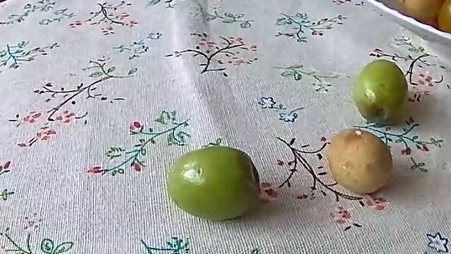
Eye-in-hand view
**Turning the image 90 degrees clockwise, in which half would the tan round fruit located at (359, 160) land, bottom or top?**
bottom

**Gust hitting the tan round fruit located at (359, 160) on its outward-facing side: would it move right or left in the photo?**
left

